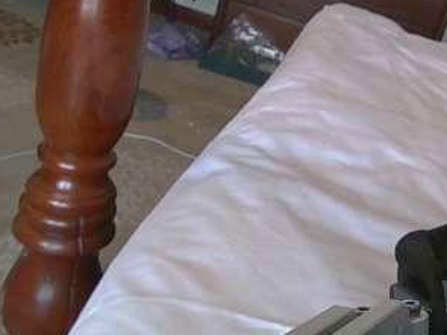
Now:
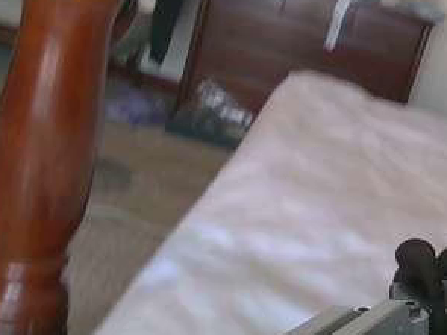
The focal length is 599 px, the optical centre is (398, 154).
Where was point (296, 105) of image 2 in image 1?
[331, 32]
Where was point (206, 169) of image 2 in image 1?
[241, 98]
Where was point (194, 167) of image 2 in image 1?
[229, 98]
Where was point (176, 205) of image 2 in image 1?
[210, 135]
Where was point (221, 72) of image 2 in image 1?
[255, 6]
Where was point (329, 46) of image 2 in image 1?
out of view
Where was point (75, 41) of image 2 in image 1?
out of view
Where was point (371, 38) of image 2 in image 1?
out of view
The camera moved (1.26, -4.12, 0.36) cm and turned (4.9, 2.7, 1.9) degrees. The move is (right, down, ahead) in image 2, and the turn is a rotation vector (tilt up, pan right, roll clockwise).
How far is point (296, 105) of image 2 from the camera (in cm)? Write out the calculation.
In image 1: (331, 32)
Lens distortion: small
Corrected for the turn = (331, 32) rotated by (-4.9, -2.7, -1.9) degrees = (300, 87)
Shift in y = 87 - 105 = -18 px
Pixels from centre = 87 - 154 = -67 px
Depth = (focal length * move down - pixels from centre * move ahead) / shift = (599 * (-4.12) - (-67) * 0.36) / (-18) = (-2467.88 - (-24.12)) / (-18) = -2443.76 / (-18) = 135.8 cm
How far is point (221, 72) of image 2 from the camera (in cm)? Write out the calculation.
In image 1: (255, 6)
Lens distortion: small
Corrected for the turn = (255, 6) rotated by (-4.9, -2.7, -1.9) degrees = (224, 63)
Shift in y = 63 - 72 = -9 px, too small to triangulate
Estimated depth ≈ 310.6 cm
